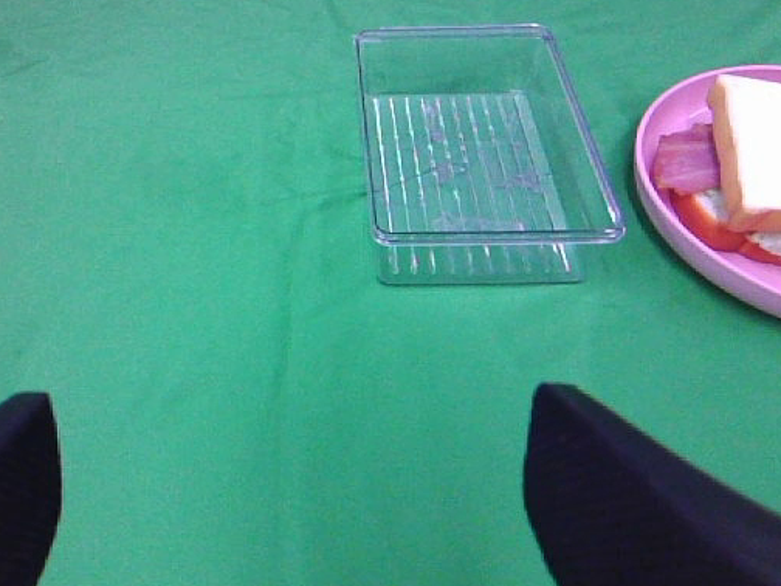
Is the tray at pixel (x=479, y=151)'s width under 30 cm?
Yes
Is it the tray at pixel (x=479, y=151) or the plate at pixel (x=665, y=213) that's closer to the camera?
Going with the plate.
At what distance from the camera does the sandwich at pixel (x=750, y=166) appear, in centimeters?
About 42.7 cm from the camera.
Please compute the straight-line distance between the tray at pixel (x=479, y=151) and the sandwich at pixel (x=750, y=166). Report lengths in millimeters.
roughly 156 mm
